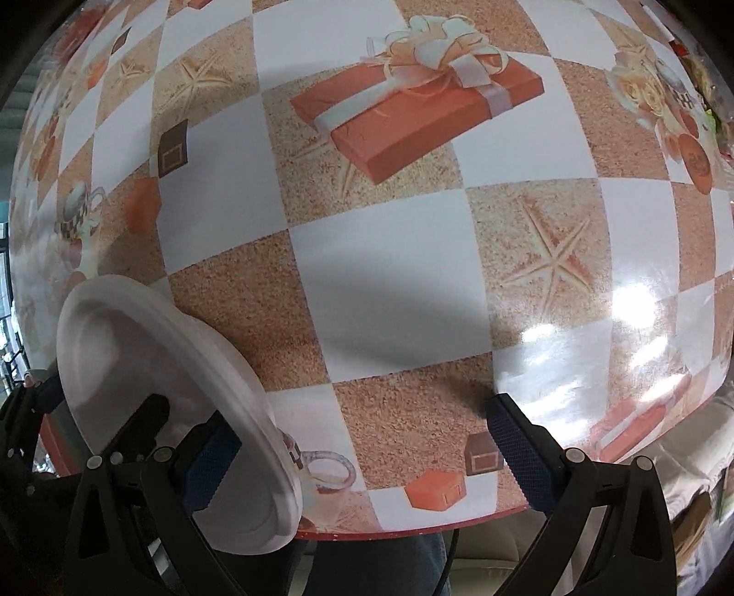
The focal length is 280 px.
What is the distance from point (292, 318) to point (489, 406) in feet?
0.286

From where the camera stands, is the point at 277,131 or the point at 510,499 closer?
the point at 277,131

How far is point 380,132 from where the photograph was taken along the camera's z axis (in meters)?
0.087

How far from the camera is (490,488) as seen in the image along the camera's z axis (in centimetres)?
12.2

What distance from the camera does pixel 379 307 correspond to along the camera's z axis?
0.103 metres

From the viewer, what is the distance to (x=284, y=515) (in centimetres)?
7.3

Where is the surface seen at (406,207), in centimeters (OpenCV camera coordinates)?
(1.3, -3.7, 9.3)

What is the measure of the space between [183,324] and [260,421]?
0.106 ft

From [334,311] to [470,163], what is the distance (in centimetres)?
7.5

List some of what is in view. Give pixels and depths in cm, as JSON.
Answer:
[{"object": "plate", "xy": [137, 348], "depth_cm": 10.8}]

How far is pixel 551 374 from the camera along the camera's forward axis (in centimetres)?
10.4

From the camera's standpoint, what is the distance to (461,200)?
0.299 feet

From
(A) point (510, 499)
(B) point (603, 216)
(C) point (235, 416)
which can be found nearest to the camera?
(C) point (235, 416)

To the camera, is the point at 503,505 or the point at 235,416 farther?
the point at 503,505

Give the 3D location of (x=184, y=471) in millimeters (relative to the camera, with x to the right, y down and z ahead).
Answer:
(-53, 45, 58)

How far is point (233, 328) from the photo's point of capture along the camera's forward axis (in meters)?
0.110

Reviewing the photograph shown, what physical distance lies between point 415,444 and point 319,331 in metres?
0.067

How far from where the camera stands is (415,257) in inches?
3.84
